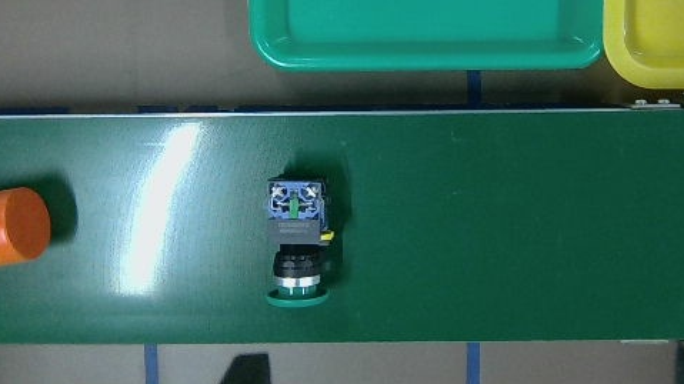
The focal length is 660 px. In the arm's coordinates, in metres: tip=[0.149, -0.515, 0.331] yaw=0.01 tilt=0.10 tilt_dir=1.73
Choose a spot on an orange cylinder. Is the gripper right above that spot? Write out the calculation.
Orange cylinder: pixel (6, 229)
Where the gripper would land: (446, 211)
Error right in the image ≈ -0.268 m
Error up in the image ≈ -0.001 m
Image right, in the arm's axes = (cos(yaw), sin(yaw)) = (cos(0.01), sin(0.01)) = (1.000, 0.010)
Image up, in the arm's axes = (-sin(yaw), cos(yaw)) = (-0.010, 1.000)
Move = error right × image right + error up × image up = -0.268 × (1.000, 0.010) + (-0.001) × (-0.010, 1.000) = (-0.268, -0.004) m
Target = tip + move = (0.149, -0.515) + (-0.268, -0.004) = (-0.119, -0.519) m
Distance to move = √((-0.268)² + (-0.004)²) = 0.268 m
Lined up (within 0.02 m)? 0.268 ≥ 0.02, so no
